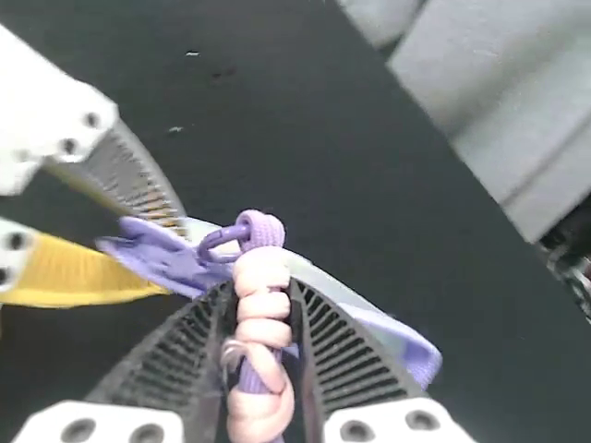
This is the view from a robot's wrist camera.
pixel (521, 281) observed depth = 0.443 metres
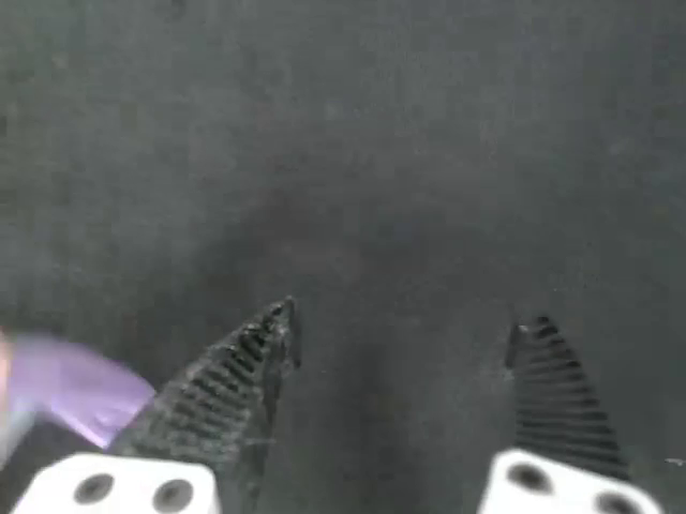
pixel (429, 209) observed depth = 0.158 metres
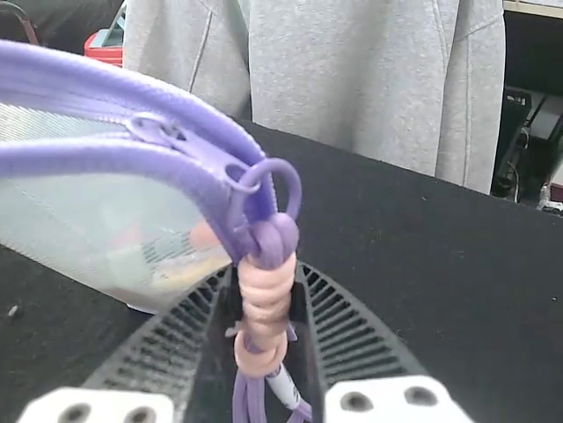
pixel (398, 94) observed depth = 0.471 metres
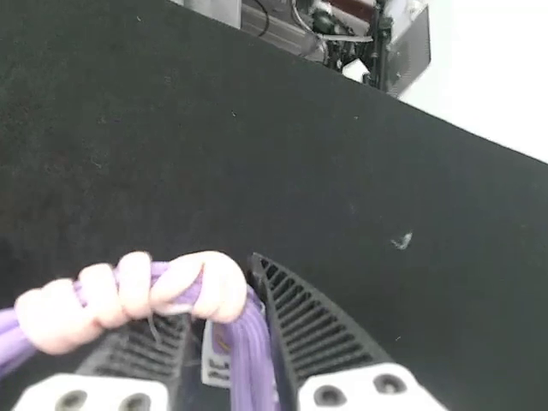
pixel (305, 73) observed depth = 0.387 metres
